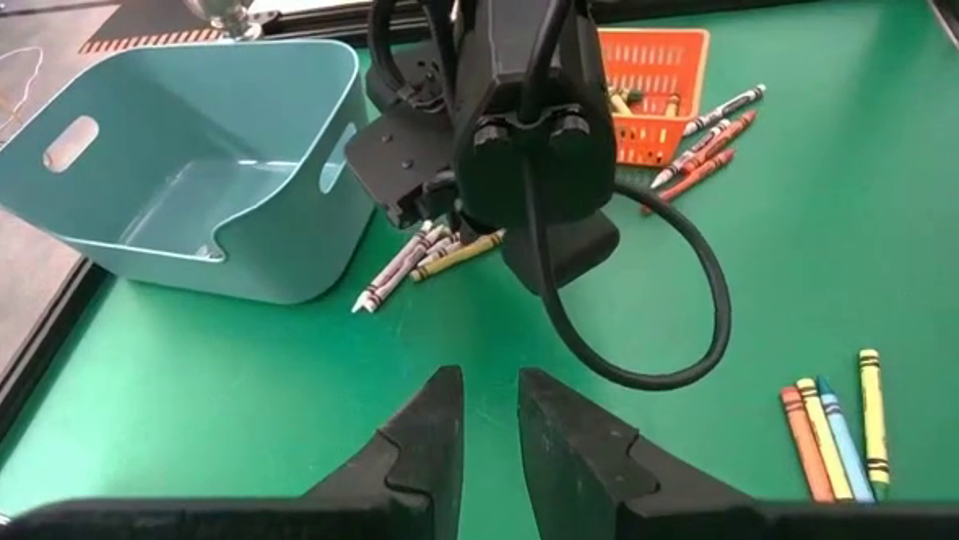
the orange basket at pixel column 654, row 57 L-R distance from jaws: Right by 16.6 centimetres
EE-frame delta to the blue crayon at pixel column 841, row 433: Right by 20.0 centimetres, down by 10.7 centimetres, forward by 14.0 centimetres
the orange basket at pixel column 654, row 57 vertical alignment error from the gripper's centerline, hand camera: Up by 9.5 centimetres
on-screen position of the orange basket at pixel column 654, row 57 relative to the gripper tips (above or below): Above
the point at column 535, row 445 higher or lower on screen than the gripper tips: Lower
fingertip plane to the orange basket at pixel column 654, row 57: 38.7 centimetres
